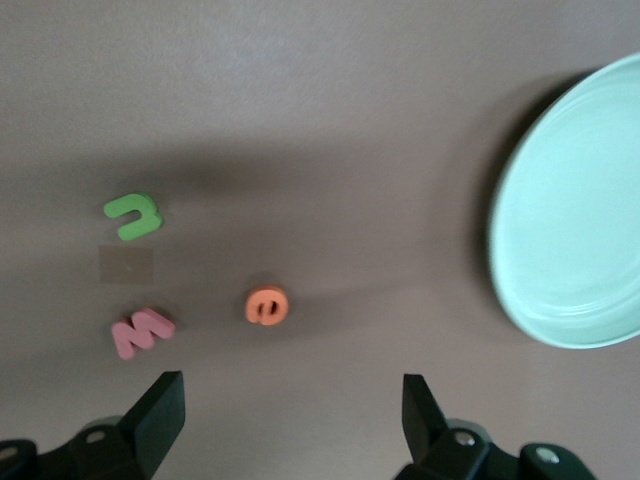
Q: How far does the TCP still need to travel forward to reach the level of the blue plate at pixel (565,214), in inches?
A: 4.2in
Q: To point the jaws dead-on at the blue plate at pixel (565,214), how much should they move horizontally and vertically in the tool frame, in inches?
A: Right by 7.1in and up by 2.6in
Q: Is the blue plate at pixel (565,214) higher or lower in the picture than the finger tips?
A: Higher
